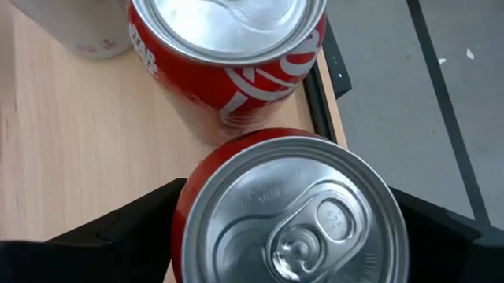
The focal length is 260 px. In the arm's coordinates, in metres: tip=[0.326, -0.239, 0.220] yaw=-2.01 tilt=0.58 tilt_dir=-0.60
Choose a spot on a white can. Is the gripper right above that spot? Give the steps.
White can: pixel (87, 23)
Spot straight below the gripper: (275, 186)
Error right in the picture ≈ -0.101 m
Error up in the picture ≈ 0.090 m
Picture right, in the arm's axes = (cos(yaw), sin(yaw)) = (cos(-2.01), sin(-2.01)) = (-0.425, -0.905)
Picture up, in the arm's axes = (-sin(yaw), cos(yaw)) = (0.905, -0.425)
Move = error right · picture right + error up · picture up = -0.101 · (-0.425, -0.905) + 0.090 · (0.905, -0.425) = (0.124, 0.053) m
Target = tip + move = (0.326, -0.239) + (0.124, 0.053) = (0.450, -0.186) m
Length of the move = √(0.124² + 0.053²) = 0.135 m
Lined up (within 0.02 m)? 0.135 ≥ 0.02, so no
